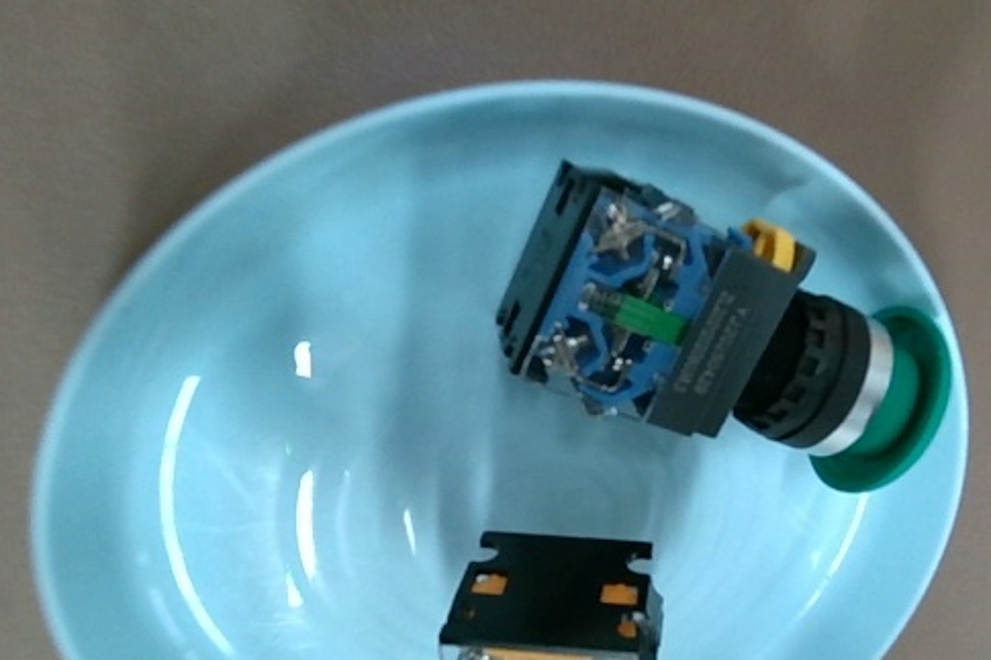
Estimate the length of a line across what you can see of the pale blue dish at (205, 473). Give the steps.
True size ~ 17.2 cm
Edge pixels: (34, 497), (965, 388)
Apparent size = sqrt((965 - 34)**2 + (497 - 388)**2) = 937 px
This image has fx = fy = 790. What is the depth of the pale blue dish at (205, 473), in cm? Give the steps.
Distance from the camera = focal length * true size / apparent size = 790 * 17.2 / 937 = 14.5 cm
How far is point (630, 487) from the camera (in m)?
0.177
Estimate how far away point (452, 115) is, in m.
0.118
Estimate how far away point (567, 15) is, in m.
0.131
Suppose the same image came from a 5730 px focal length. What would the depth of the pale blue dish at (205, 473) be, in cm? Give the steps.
Distance from the camera = focal length * true size / apparent size = 5730 * 17.2 / 937 = 105.2 cm
